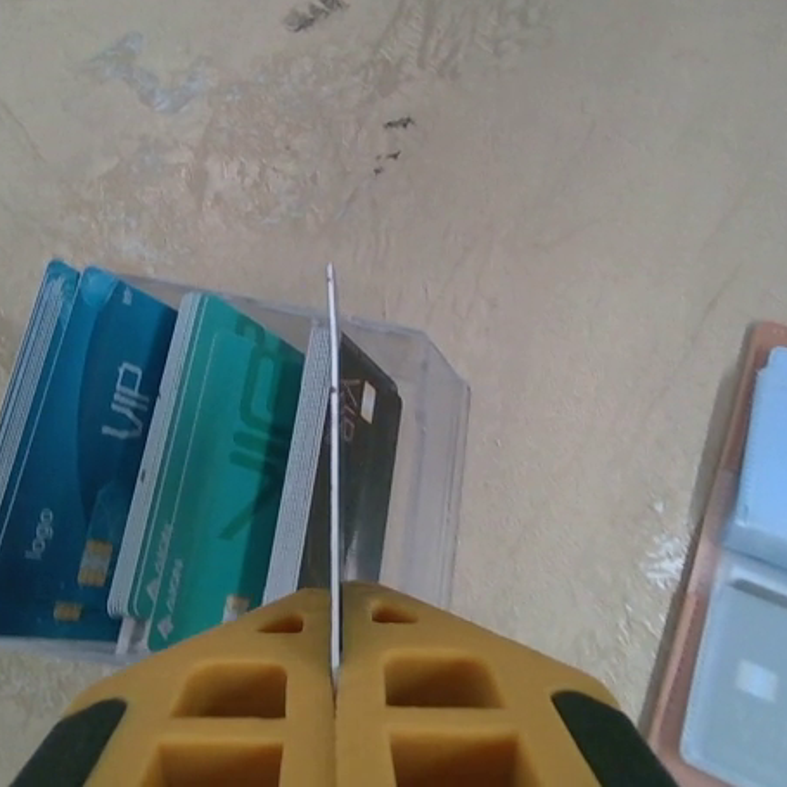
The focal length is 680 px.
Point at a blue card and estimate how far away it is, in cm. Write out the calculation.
Pixel: (66, 460)
Endpoints: (28, 641), (95, 268)
Apparent size = √((95 − 28)² + (641 − 268)²) = 379 px
Actual size ≈ 9.6 cm
Distance from the camera = focal length × actual size ÷ apparent size = 680 × 9.6 ÷ 379 = 17.2 cm
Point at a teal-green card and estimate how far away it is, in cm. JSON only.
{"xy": [223, 460], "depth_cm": 18.4}
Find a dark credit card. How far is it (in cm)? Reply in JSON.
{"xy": [367, 459], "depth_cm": 20.6}
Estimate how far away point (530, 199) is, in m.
0.265
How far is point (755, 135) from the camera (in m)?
0.267
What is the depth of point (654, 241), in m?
0.255
